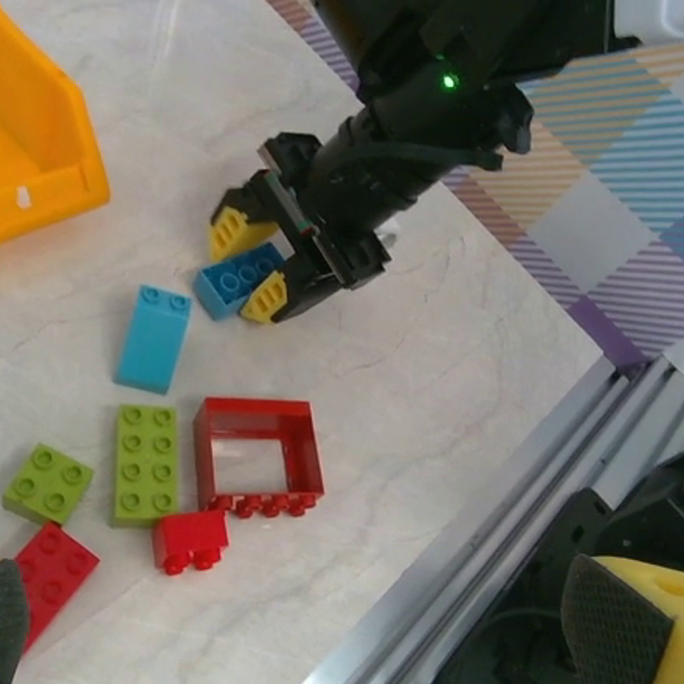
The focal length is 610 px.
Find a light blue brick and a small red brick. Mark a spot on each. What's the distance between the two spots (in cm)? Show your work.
Light blue brick: pixel (152, 338), depth ≈ 35.1 cm
Small red brick: pixel (191, 542), depth ≈ 29.8 cm
Offset across the image ≈ 10.6 cm
Depth offset = 35.1 - 29.8 = 5.3 cm
Distance = sqrt(offset across the image^2 + depth offset^2) = sqrt(10.6^2 + 5.3^2) = 11.9 cm
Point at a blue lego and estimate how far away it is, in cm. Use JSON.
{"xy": [230, 281], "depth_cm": 40.1}
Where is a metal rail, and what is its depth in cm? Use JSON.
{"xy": [486, 532], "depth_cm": 41.7}
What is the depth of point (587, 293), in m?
0.61
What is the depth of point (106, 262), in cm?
39.9
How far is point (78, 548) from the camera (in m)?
0.29
